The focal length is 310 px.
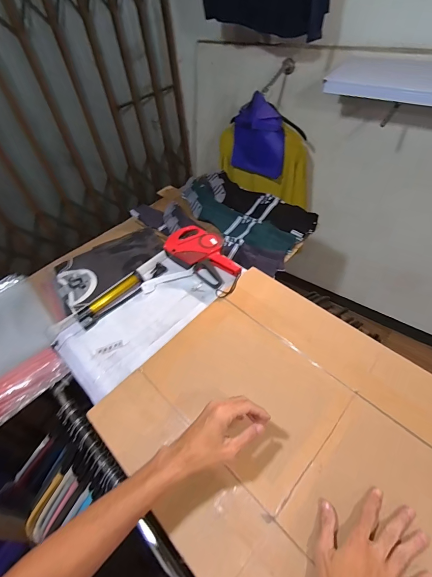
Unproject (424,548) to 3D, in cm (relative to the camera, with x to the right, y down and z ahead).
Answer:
(29.3, 36.3, 46.0)

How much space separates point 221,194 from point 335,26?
0.83 m

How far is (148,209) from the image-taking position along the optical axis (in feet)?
3.88

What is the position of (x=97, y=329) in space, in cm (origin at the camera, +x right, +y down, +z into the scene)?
(-28.6, 9.6, 75.2)

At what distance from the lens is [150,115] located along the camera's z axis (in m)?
1.82

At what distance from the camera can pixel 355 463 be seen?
1.743ft

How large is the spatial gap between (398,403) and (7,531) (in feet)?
2.83

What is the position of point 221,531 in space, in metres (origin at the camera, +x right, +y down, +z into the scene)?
(0.008, 0.368, 0.497)

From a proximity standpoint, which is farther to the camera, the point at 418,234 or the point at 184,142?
the point at 184,142

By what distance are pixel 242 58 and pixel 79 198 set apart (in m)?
1.18

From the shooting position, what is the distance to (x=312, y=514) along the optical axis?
49.5cm

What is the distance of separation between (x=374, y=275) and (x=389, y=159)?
1.966 ft

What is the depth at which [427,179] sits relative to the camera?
1.35 m

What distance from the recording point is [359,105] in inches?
50.72

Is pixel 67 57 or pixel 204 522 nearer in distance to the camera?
pixel 204 522

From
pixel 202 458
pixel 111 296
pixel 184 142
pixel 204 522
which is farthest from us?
pixel 184 142

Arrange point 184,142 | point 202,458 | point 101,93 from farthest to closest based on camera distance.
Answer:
1. point 184,142
2. point 101,93
3. point 202,458

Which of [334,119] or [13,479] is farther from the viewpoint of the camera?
[334,119]

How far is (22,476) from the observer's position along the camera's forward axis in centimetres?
83.9

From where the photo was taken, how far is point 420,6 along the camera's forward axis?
105.4 centimetres

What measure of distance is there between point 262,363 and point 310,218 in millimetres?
623

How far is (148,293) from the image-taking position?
0.81 m

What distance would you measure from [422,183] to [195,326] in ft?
4.31
